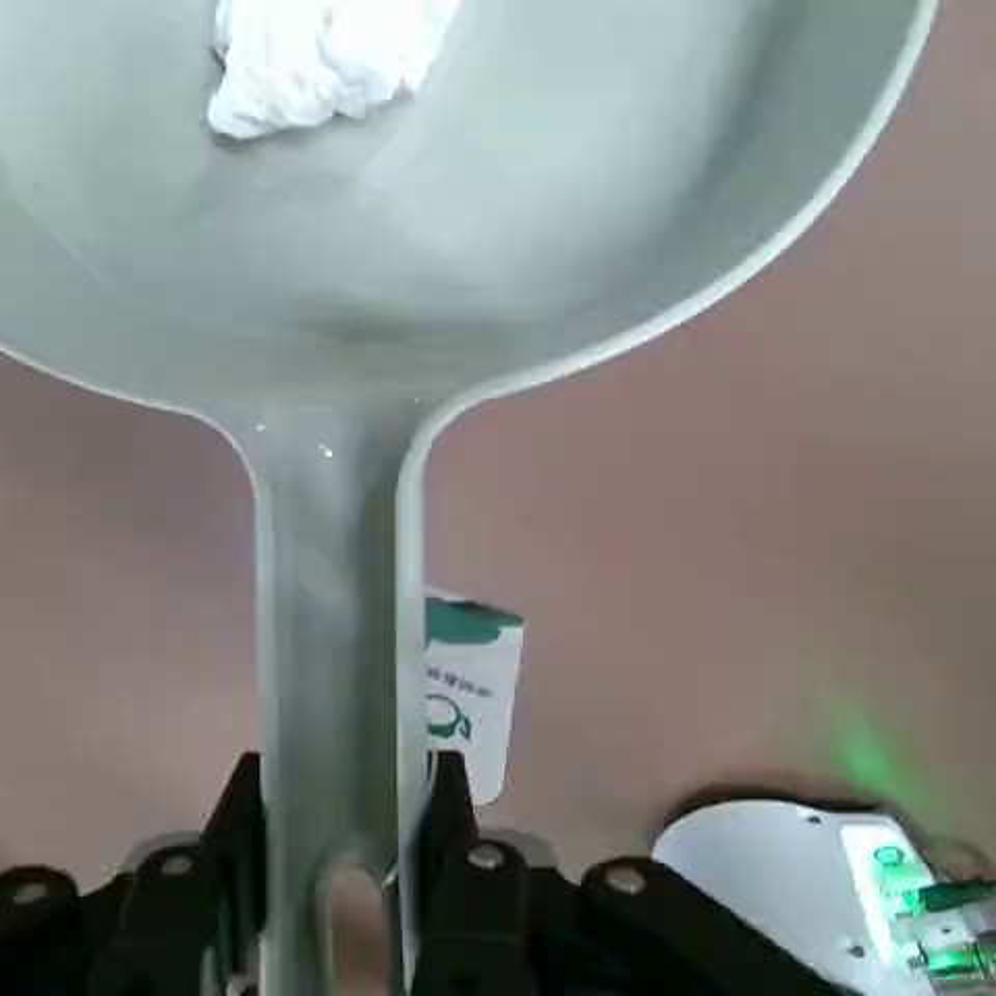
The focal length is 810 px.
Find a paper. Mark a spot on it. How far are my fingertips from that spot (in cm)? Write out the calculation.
Where the fingertips would meet: pixel (357, 783), depth ≈ 15.6 cm
Paper: pixel (303, 61), depth ≈ 19.3 cm
Ahead = object depth − fingertip depth = 19.3 − 15.6 = 3.7 cm
Right of the fingertips ≈ -1.5 cm
Down from the fingertips ≈ -16.1 cm
Total distance = √(ahead² + right² + down²) = √(3.7² + (-1.5)² + (-16.1)²) = 16.6 cm
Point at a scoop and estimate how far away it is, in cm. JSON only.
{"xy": [598, 164], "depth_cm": 18.3}
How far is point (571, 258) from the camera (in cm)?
18.2
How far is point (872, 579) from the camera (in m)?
0.42
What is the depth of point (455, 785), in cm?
13.3
